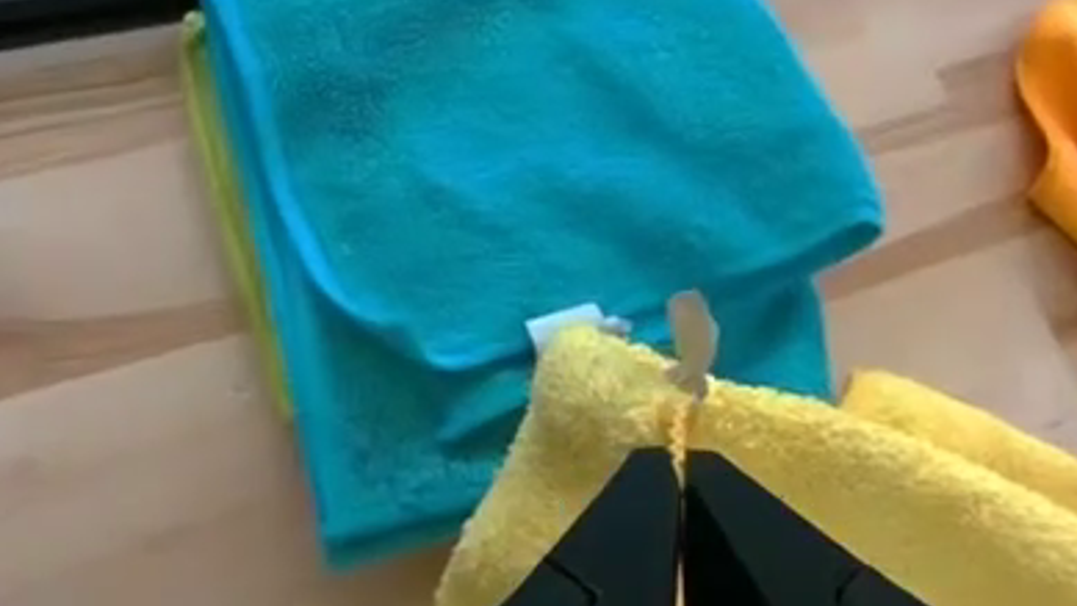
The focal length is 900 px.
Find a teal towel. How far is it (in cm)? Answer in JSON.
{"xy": [538, 136], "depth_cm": 23.9}
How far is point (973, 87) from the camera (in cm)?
33.9
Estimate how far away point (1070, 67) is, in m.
0.335
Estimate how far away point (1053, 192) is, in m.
0.326
